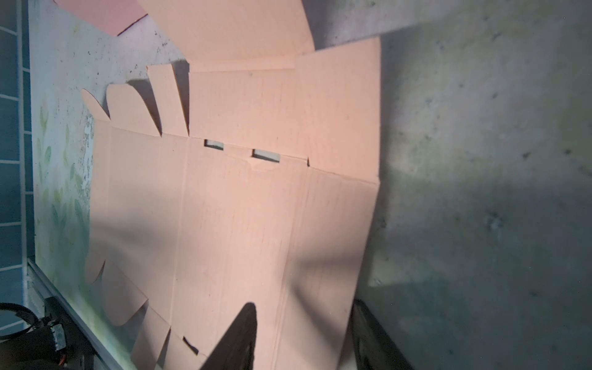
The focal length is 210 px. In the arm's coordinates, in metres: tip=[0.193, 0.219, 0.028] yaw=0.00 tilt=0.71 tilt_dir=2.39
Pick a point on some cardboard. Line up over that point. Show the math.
Cardboard: pixel (233, 222)
Going straight down, the gripper lands at: (313, 299)
Gap right in the picture ≈ -0.056 m
Gap up in the picture ≈ 0.033 m
Picture right, in the arm's axes = (cos(yaw), sin(yaw)) = (cos(0.00), sin(0.00)) = (1.000, 0.000)
Picture up, in the arm's axes = (-sin(yaw), cos(yaw)) = (0.000, 1.000)
Move = gap right × picture right + gap up × picture up = -0.056 × (1.000, 0.000) + 0.033 × (0.000, 1.000) = (-0.056, 0.033) m
Target = tip + move = (0.193, 0.219) + (-0.056, 0.033) = (0.137, 0.252) m
Distance to move = √((-0.056)² + 0.033²) = 0.065 m
Lined up already (within 0.02 m)? 0.065 ≥ 0.02, so no
